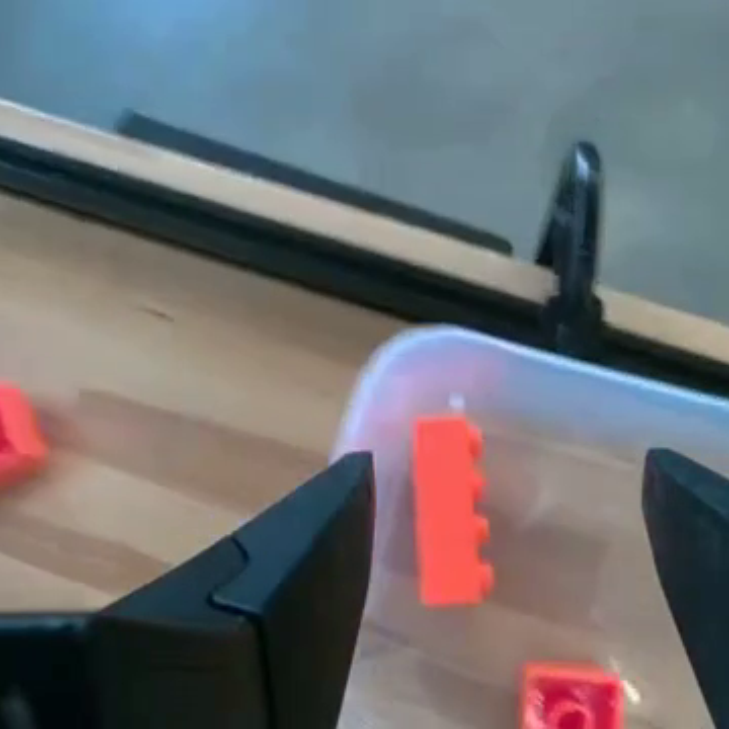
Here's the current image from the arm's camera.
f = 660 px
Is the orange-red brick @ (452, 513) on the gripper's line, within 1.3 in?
No
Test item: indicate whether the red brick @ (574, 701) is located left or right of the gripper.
Right.
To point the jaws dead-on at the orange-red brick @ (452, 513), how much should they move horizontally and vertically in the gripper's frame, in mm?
Left by 11 mm, down by 73 mm.
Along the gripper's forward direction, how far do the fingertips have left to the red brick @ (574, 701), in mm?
About 68 mm.
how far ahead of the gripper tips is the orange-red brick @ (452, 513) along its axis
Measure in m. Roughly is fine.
0.10 m.
